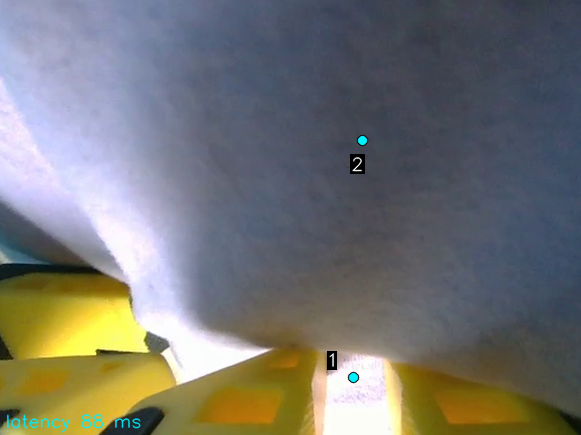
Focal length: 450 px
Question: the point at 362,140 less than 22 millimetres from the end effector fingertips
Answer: no

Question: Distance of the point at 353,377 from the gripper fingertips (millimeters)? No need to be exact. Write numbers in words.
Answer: twelve millimetres

